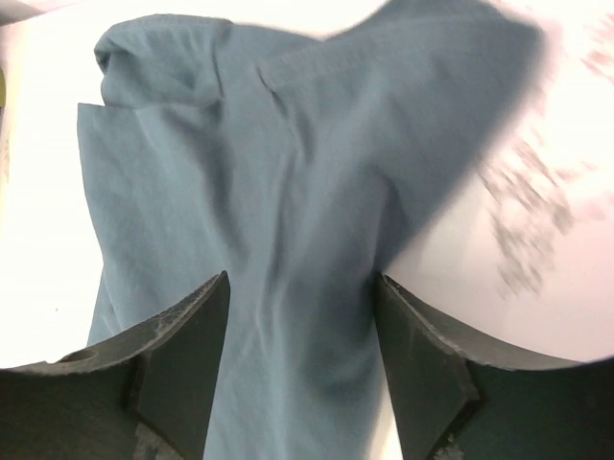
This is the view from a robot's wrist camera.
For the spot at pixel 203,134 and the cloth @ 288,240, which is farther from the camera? Looks like the spot at pixel 203,134.
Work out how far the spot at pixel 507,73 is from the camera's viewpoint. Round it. Maybe 13 centimeters.
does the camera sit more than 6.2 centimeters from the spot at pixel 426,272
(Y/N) Y.
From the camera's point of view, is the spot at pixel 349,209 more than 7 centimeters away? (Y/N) Y.
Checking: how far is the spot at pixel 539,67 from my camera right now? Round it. The camera is 13 centimeters from the spot at pixel 539,67.
